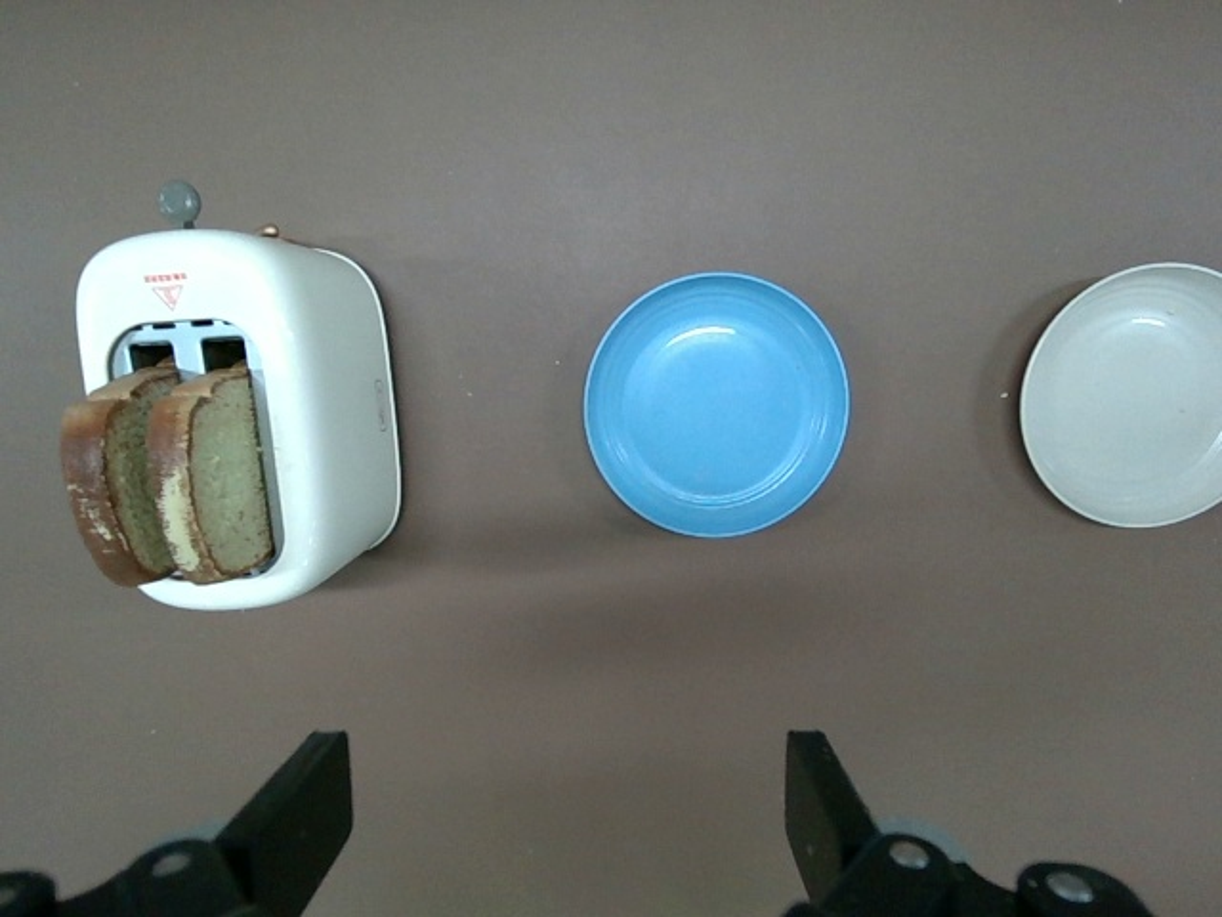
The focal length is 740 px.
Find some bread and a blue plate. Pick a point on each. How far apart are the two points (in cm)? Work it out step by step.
Bread: at (104, 428), depth ≈ 35.8 cm
Blue plate: at (718, 381), depth ≈ 56.8 cm
Gap in the image plane ≈ 33.2 cm
Depth gap = 56.8 − 35.8 = 21.0 cm
Straight-line distance = √(gap in the image plane² + depth gap²) = √(33.2² + 21.0²) = 39.3 cm
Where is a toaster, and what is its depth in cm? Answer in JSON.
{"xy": [201, 297], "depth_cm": 40.8}
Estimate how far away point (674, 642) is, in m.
0.61
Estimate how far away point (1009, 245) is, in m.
0.55
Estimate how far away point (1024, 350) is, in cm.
56.7
